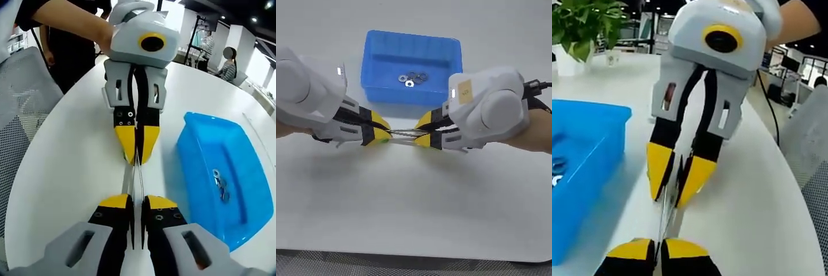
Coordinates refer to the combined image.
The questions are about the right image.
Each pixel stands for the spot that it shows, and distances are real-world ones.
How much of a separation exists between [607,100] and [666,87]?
238 millimetres

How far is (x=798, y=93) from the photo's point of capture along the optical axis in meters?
1.99

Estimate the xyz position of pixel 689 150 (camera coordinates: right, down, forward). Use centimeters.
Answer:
(-0.1, 1.6, 23.1)

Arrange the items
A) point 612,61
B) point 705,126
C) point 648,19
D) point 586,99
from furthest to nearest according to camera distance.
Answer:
point 648,19 > point 612,61 > point 586,99 > point 705,126

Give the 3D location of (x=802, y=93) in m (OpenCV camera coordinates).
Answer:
(1.465, -0.601, 1.911)

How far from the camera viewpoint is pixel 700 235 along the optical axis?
0.419 ft

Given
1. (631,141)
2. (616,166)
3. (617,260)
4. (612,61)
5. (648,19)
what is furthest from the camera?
(648,19)

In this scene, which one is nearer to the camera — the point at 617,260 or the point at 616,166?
the point at 617,260

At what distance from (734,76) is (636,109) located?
21.7 centimetres

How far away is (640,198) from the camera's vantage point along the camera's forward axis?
147 millimetres

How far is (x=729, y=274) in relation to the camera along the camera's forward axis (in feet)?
0.33

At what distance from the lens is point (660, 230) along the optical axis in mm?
122

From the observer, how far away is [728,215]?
15.2cm

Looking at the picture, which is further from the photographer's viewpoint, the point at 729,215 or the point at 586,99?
the point at 586,99

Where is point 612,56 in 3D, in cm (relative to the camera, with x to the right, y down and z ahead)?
(-30.6, -35.5, 64.1)

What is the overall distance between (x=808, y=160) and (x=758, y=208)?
0.18 meters

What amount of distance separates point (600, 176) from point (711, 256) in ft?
0.37

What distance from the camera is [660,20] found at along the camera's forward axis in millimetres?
4617

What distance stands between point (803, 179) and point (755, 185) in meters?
0.14

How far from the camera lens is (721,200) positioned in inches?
6.62

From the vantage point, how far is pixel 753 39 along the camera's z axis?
0.10 metres

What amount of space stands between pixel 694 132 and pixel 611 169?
0.495ft

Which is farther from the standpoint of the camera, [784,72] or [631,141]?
[784,72]
